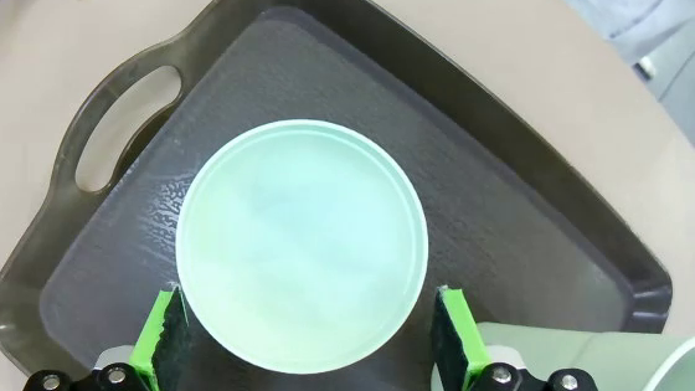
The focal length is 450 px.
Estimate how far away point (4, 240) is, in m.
0.225
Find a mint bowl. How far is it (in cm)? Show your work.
Pixel: (302, 242)
Opposite edges: (301, 119), (301, 374)
Apparent size = 374 - 119 = 255 px
True size ≈ 11.3 cm
Distance = focal length × true size / apparent size = 450 × 11.3 / 255 = 19.9 cm
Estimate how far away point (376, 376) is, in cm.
23.8
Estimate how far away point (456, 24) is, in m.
0.284
